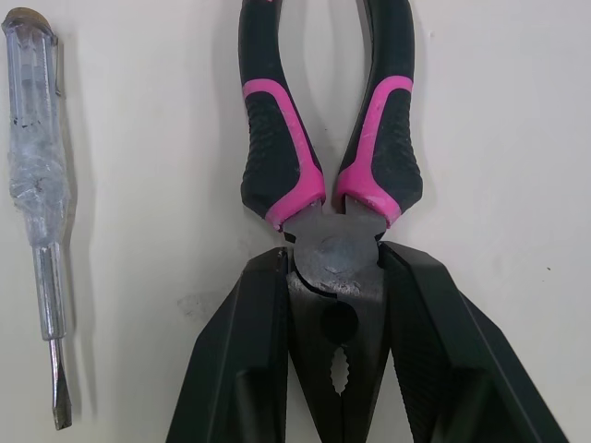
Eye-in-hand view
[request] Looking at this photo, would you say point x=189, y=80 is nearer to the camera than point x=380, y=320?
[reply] nope
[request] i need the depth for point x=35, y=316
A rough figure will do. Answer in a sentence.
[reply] In this image, the depth of point x=35, y=316 is roughly 0.10 m.
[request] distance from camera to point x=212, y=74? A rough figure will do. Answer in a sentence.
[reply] The distance from the camera to point x=212, y=74 comes out to 0.12 m.
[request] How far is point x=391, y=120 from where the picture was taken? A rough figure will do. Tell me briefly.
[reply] Point x=391, y=120 lies at roughly 0.10 m from the camera.
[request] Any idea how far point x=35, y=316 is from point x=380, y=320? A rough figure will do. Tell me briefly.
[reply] The distance of point x=35, y=316 from point x=380, y=320 is about 0.09 m.
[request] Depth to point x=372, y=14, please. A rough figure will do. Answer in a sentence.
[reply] The estimated depth of point x=372, y=14 from the camera is 0.11 m.
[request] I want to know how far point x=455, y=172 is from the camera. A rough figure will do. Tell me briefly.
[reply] The scene depth at point x=455, y=172 is 0.11 m.
